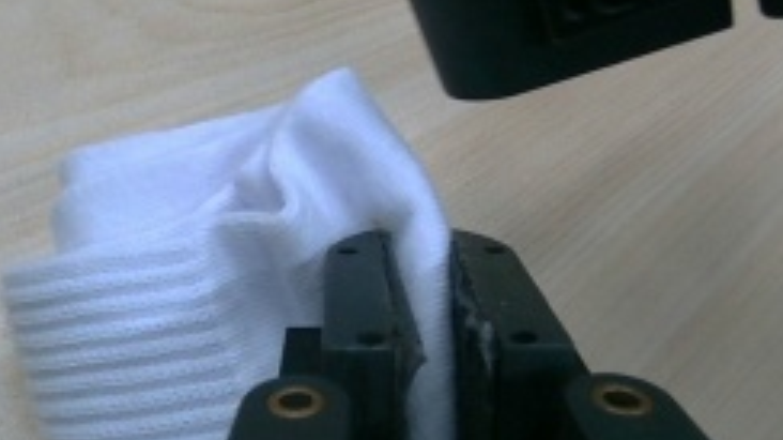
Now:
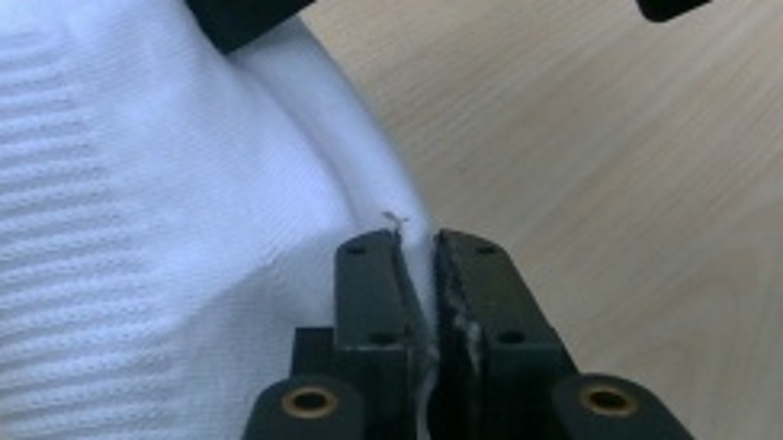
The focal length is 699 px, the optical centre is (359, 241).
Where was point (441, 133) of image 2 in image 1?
[537, 280]
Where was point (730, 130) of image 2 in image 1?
out of view
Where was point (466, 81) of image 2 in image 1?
[562, 222]
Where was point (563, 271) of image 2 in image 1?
hidden
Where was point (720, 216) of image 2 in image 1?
out of view
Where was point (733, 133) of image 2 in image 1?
out of view
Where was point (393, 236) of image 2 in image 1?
on the gripper
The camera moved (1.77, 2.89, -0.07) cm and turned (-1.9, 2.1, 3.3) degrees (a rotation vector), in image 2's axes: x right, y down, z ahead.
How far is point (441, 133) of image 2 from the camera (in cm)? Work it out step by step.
Same point in image 1: (537, 280)
Lens distortion: small
Without the rotation = (537, 280) rotated by (1.9, -2.1, -3.3) degrees = (511, 247)
Disparity in y = 247 - 133 = 114 px
Pixels from centre = 247 - 241 = 6 px
Depth = (focal length * move down - pixels from centre * move ahead) / disparity = (699 * 2.89 - 6 * (-0.07)) / 114 = (2020.11 - (-0.42)) / 114 = 2020.53 / 114 = 17.7 cm
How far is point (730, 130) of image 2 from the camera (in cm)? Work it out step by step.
Same point in image 1: out of view, so can't triangulate
Depth ~ 22.2 cm
